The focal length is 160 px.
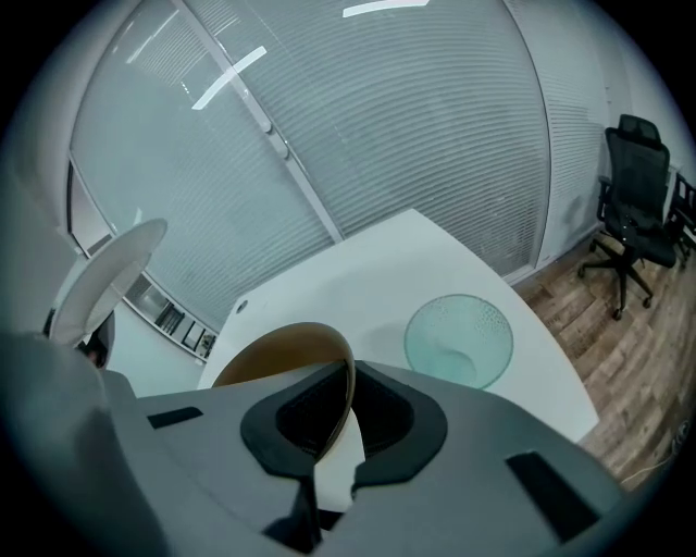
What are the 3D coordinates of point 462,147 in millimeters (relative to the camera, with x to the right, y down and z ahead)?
(387, -443, 402)

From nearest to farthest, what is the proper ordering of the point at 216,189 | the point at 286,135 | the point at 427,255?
the point at 427,255, the point at 286,135, the point at 216,189

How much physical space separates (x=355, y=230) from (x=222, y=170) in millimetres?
522

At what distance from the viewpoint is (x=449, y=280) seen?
0.245 m

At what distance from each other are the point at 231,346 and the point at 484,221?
1.053 m

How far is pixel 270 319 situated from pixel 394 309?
0.332 meters

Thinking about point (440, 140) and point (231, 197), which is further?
point (231, 197)

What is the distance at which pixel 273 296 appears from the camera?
49.4cm

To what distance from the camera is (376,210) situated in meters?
0.548

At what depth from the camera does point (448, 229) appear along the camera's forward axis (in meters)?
0.593

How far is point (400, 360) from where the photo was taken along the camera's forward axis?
0.198m

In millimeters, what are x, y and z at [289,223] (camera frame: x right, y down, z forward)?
(-215, -198, 565)

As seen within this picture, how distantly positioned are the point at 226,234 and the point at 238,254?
3.79 inches

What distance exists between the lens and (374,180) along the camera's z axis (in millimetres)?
485

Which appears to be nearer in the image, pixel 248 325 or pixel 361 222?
pixel 248 325

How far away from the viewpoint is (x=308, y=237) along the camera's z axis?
60.4 centimetres

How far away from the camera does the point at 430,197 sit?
0.517m

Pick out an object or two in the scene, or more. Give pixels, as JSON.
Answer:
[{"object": "black office chair", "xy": [636, 235]}, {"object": "glass dish", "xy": [460, 339]}, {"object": "brown bowl", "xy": [286, 346]}]
